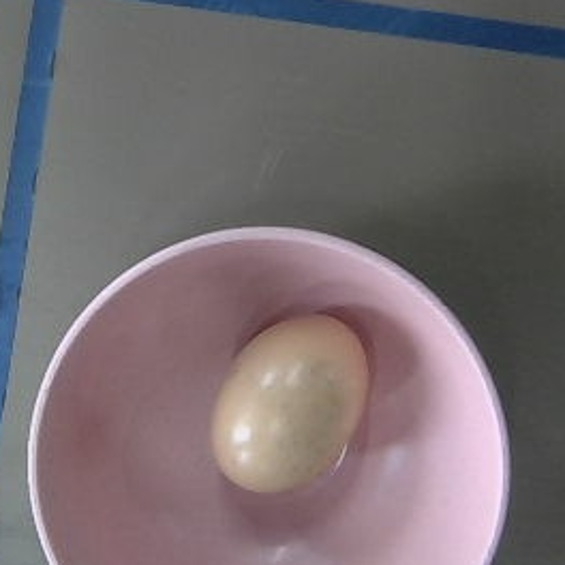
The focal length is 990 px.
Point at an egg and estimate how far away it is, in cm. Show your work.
Pixel: (296, 390)
Edge pixels: (248, 488), (333, 318)
Size in pixels = √((333 − 248)² + (488 − 318)²) = 190 px
Actual size ≈ 5.8 cm
Distance from the camera = focal length × actual size / size in pixels = 990 × 5.8 / 190 = 30.2 cm
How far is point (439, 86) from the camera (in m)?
0.329
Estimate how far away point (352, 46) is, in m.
0.330
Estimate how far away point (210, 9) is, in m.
0.332
